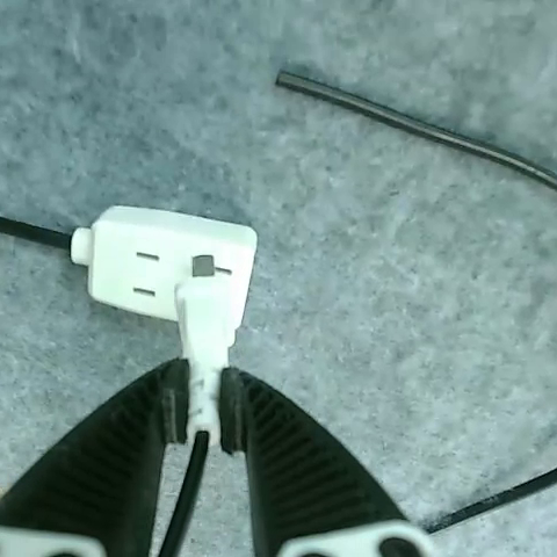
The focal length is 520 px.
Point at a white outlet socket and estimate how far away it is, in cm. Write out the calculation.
Location: (138, 252)
Edges: (70, 246), (248, 280)
Apparent size = sqrt((248 - 70)^2 + (280 - 246)^2) = 181 px
Actual size: about 5.6 cm
Distance = focal length * actual size / apparent size = 520 * 5.6 / 181 = 16.1 cm
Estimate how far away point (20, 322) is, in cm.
18.4
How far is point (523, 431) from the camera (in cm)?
20.2
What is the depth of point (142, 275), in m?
0.16
